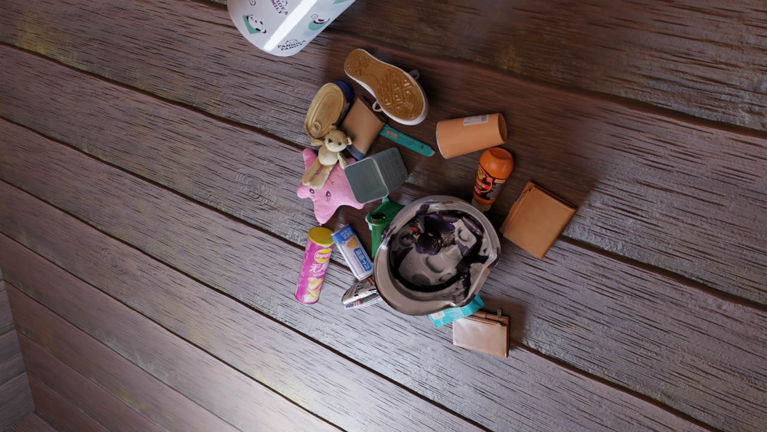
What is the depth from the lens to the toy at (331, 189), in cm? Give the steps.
Edge pixels: (303, 150), (362, 207)
Real span across the line of sight ≈ 19.6 cm
Span in the image = √((362 - 303)² + (207 - 150)²) = 82 px
Focal length ≈ 550 px
Distance from the camera = focal length × real span / span in the image = 550 × 19.6 / 82 = 131.5 cm
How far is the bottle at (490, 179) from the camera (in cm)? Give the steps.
Edge pixels: (504, 149), (472, 205)
Real span across the line of sight ≈ 12.9 cm
Span in the image = √((504 - 472)² + (205 - 149)²) = 64 px
Distance from the camera = focal length × real span / span in the image = 550 × 12.9 / 64 = 110.9 cm
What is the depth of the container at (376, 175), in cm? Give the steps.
Edge pixels: (350, 188), (405, 165)
Real span across the line of sight ≈ 12.9 cm
Span in the image = √((405 - 350)² + (188 - 165)²) = 60 px
Distance from the camera = focal length × real span / span in the image = 550 × 12.9 / 60 = 118.2 cm
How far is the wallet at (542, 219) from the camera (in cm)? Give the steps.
Edge pixels: (553, 194), (518, 246)
Real span across the line of sight ≈ 12.4 cm
Span in the image = √((553 - 518)² + (246 - 194)²) = 63 px
Distance from the camera = focal length × real span / span in the image = 550 × 12.4 / 63 = 108.3 cm
